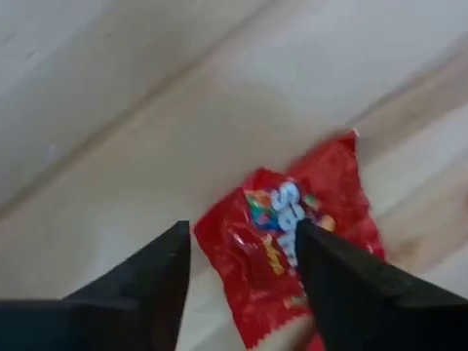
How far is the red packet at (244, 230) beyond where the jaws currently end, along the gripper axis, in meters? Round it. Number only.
0.01
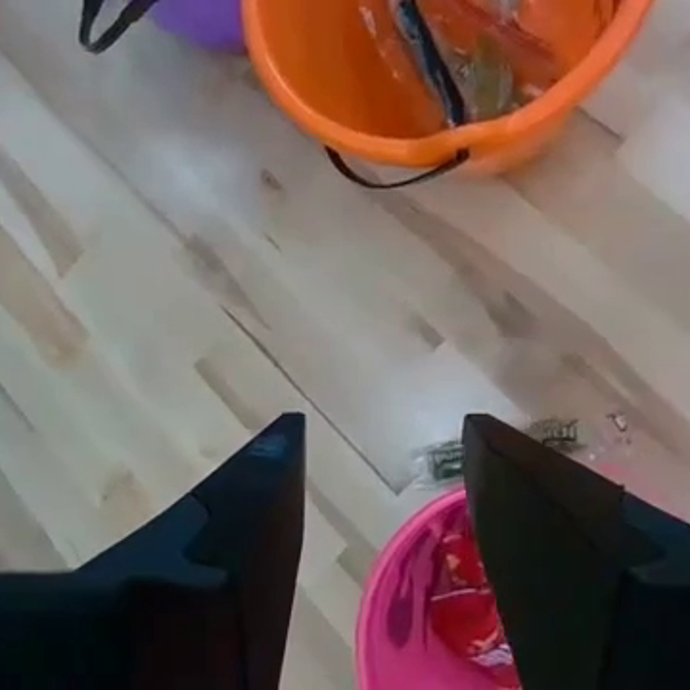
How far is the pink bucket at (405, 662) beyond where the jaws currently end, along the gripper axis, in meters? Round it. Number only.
0.11
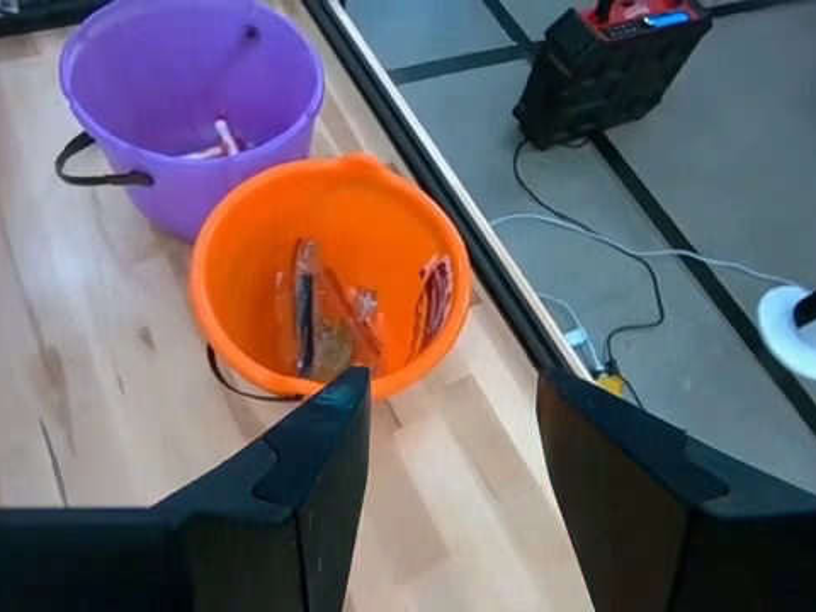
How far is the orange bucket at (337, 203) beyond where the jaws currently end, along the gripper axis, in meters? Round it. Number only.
0.29
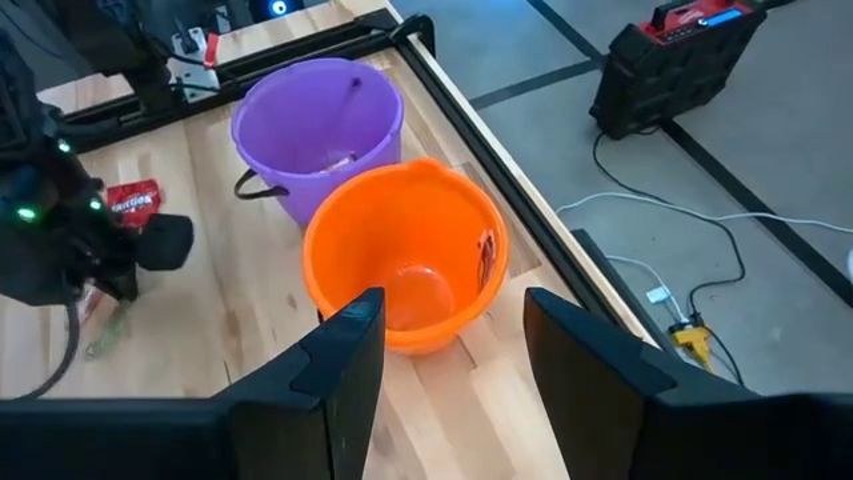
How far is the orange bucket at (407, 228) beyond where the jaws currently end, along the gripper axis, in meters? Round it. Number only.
0.32
